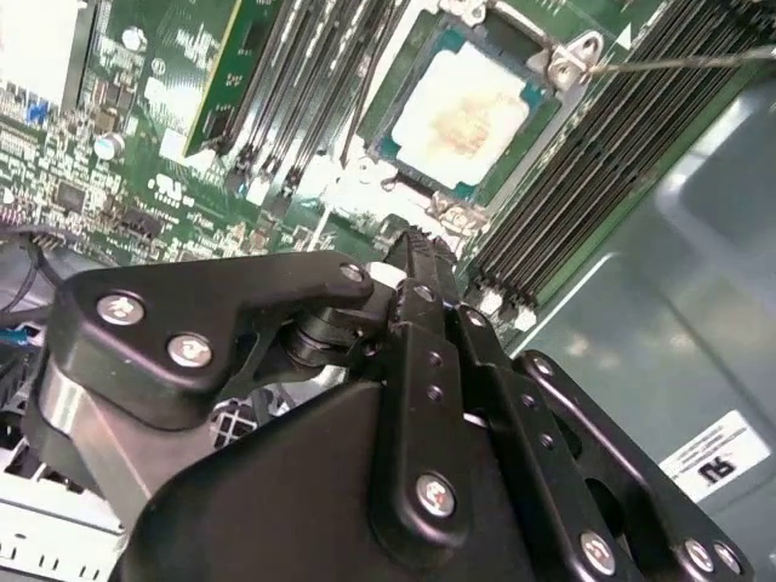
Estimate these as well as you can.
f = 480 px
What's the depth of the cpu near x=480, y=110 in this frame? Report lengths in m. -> 0.184 meters
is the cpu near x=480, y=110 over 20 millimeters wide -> Yes
